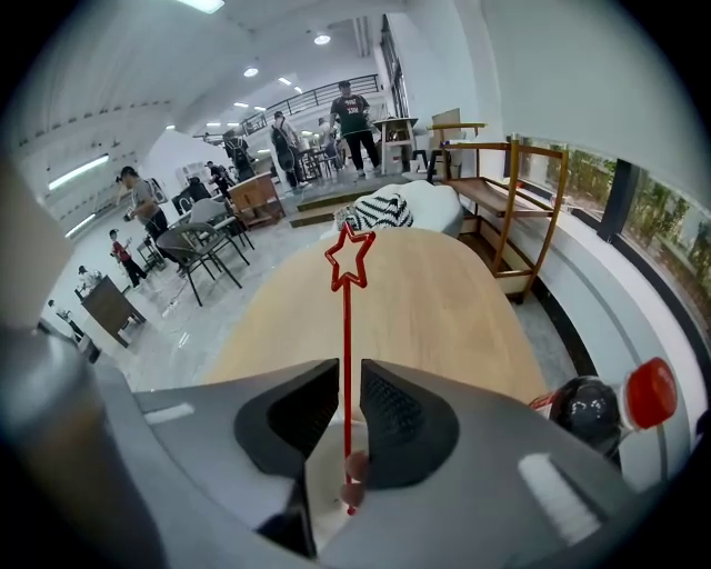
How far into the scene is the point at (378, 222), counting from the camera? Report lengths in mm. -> 899 mm or so.
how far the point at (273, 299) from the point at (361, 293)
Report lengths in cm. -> approx 18.8 cm
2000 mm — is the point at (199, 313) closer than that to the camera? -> yes
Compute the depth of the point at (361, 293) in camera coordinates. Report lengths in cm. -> I'd say 29.6 cm.
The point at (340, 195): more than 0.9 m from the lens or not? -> yes
